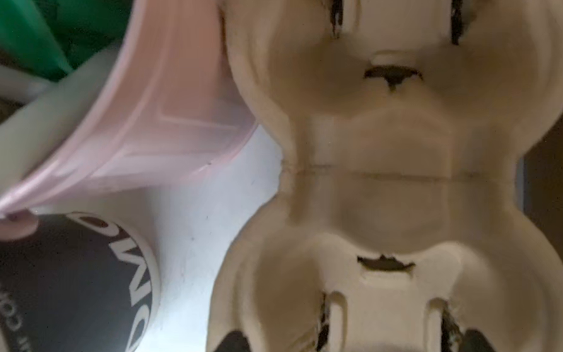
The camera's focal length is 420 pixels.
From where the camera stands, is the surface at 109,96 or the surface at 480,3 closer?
Of the surface at 109,96 and the surface at 480,3, the shallower in depth is the surface at 109,96.
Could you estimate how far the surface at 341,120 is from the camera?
Along the camera's viewing axis, the surface at 341,120 is 0.118 m out.
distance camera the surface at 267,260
The depth of the surface at 267,260 is 0.124 m.
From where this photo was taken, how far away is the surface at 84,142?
The z-distance from the camera to the surface at 84,142 is 0.089 m.
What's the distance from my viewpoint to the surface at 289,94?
The z-distance from the camera to the surface at 289,94 is 0.123 m.
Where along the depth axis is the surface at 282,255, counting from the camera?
From where the picture was taken, the surface at 282,255 is about 0.127 m away.
